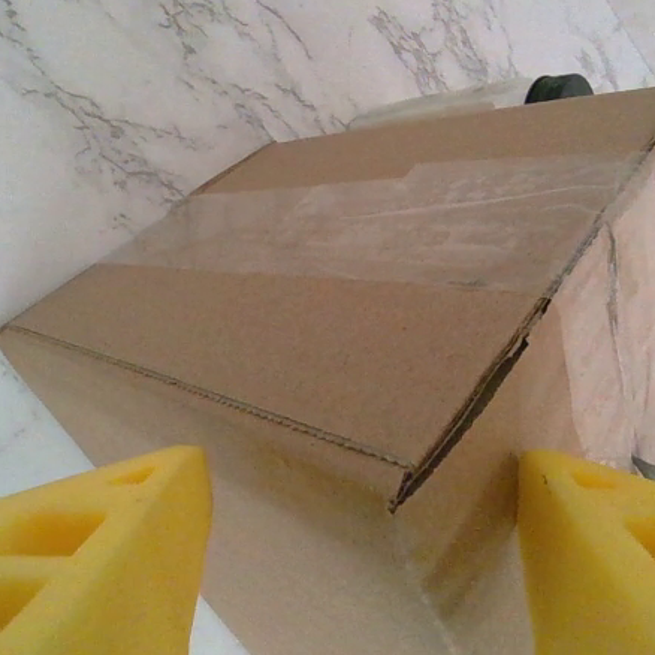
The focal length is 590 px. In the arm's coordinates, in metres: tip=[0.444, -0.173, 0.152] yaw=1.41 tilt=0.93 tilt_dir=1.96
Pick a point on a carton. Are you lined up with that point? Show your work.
Carton: pixel (371, 374)
Spot straight below the gripper: (359, 478)
Error right in the image ≈ -0.001 m
Error up in the image ≈ 0.018 m
Image right, in the arm's axes = (cos(yaw), sin(yaw)) = (cos(1.41), sin(1.41)) = (0.160, 0.987)
Image up, in the arm's axes = (-sin(yaw), cos(yaw)) = (-0.987, 0.160)
Move = error right × image right + error up × image up = -0.001 × (0.160, 0.987) + 0.018 × (-0.987, 0.160) = (-0.018, 0.002) m
Goal = tip + move = (0.444, -0.173) + (-0.018, 0.002) = (0.426, -0.171) m
Length of the move = √((-0.018)² + 0.002²) = 0.018 m
Lined up (within 0.02 m)? 0.018 < 0.02, so yes
